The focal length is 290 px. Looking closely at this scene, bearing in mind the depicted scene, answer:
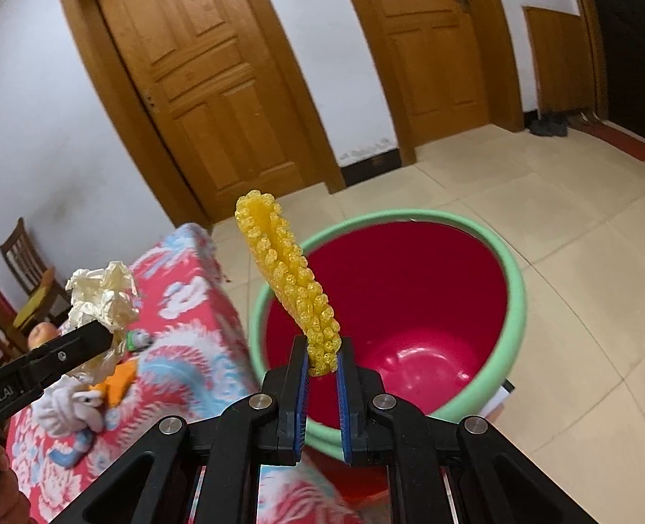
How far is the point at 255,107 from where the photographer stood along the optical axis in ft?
4.79

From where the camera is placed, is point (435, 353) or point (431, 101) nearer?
point (435, 353)

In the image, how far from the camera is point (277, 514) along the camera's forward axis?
11.2 centimetres

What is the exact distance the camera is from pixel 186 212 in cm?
160.8

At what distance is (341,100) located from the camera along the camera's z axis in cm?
131.1

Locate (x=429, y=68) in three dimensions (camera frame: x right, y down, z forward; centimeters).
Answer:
(65.3, -119.6, 143.7)

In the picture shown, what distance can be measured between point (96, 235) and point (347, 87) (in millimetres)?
1697

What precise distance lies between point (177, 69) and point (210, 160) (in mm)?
617

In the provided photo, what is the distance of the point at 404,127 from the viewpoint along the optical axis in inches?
56.72

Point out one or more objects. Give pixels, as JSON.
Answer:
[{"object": "yellow foam net sleeve", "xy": [284, 271]}]

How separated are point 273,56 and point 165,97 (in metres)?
0.66

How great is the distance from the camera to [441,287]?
346 mm

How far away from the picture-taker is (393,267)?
0.35 m

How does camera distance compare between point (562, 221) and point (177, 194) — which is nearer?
point (562, 221)

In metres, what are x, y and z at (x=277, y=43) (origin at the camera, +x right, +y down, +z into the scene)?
(-0.212, -1.021, 1.082)

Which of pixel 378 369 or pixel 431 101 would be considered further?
pixel 431 101

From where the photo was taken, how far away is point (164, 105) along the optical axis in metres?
1.37

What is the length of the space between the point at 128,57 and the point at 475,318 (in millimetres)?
1997
